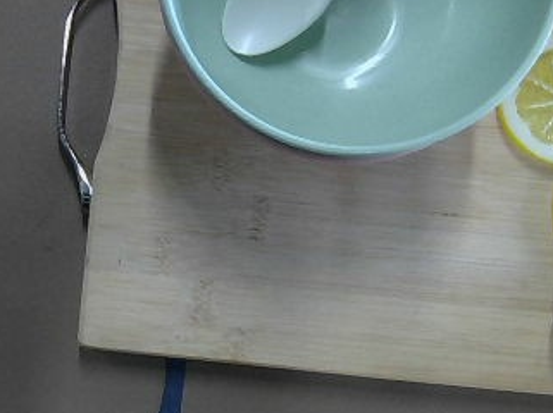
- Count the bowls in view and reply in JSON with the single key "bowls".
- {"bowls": 1}
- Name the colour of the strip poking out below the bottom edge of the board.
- Dark blue
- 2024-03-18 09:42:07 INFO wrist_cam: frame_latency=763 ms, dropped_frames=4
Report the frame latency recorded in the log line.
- The frame latency recorded is 763 ms.
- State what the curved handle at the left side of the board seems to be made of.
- Shiny metal
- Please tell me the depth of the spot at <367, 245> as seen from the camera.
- About 34.9 centimeters.
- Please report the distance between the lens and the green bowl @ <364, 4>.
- About 33.3 centimeters.
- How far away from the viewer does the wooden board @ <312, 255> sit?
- About 34.5 centimeters.
